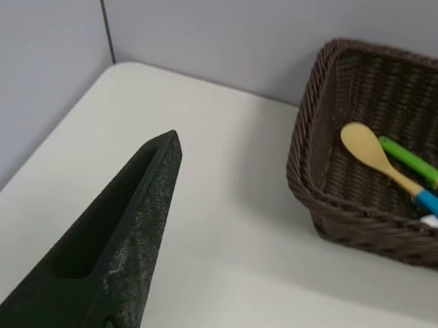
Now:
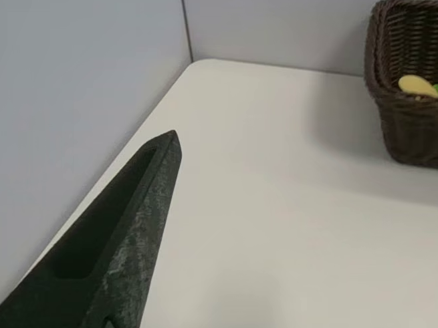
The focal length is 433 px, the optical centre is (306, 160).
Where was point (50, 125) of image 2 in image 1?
out of view
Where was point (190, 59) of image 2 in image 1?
[112, 59]
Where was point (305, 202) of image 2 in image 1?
[208, 287]
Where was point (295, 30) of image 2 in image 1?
[234, 49]
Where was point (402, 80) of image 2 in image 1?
[345, 130]
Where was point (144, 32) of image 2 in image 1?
[39, 45]
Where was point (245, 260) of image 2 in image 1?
out of view
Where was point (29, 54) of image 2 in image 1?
out of view
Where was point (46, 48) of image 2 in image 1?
out of view
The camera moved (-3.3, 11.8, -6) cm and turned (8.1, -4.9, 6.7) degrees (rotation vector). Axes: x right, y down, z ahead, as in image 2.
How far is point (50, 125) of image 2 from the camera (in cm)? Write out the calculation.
Same point in image 1: out of view, so can't triangulate
Depth ≈ 34.0 cm
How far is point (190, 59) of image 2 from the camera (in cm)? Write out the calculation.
Same point in image 1: (112, 59)
Lens distortion: small
With the camera's turn undone = (112, 59) rotated by (-8.1, 4.9, -6.7) degrees = (152, 144)
Disparity in y = 144 − 59 = 85 px
Pixels from centre = 144 − 160 = -16 px
Depth = (focal length × move down − pixels from centre × move ahead) ÷ disparity = (433 × 11.8 − (-16) × (-6)) ÷ 85 = (5109.4 − 96) ÷ 85 = 5013.4 ÷ 85 = 59.0 cm
